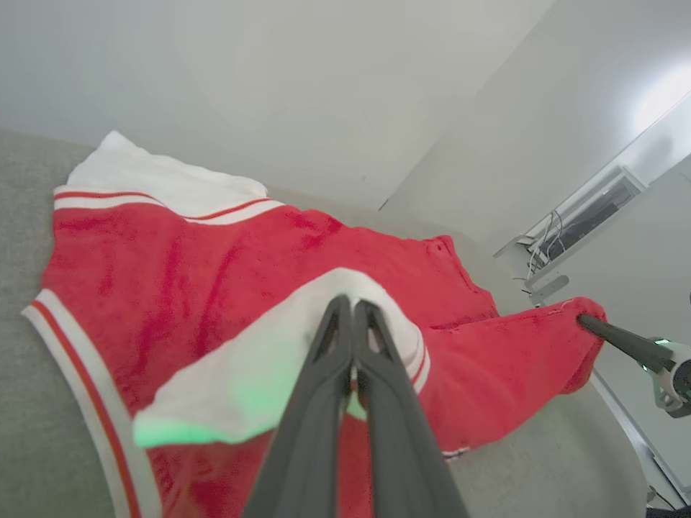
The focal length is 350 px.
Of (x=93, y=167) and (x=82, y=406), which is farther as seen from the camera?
(x=93, y=167)

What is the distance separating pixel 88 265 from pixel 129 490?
120 mm

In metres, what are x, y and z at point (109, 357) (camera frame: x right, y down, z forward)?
(-0.116, 0.048, 0.176)

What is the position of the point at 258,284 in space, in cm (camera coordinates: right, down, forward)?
(-6.3, 1.8, 25.9)

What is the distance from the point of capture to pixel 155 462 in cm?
15.8

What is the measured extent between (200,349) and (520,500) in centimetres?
25.8

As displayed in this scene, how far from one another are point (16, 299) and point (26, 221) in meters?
0.057

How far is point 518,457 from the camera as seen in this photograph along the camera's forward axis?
0.941 feet

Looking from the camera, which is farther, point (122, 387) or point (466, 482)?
point (466, 482)

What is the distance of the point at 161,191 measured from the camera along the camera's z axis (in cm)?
27.0

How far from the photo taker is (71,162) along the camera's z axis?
24.6 cm

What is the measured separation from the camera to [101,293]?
194 mm

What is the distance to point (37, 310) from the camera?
171 mm

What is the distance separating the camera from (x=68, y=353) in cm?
16.5

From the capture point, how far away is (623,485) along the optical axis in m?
0.365

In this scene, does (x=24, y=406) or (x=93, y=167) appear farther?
(x=93, y=167)

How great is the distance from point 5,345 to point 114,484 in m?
0.077

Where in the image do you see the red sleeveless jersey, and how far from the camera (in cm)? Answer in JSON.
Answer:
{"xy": [187, 288], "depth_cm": 22.7}
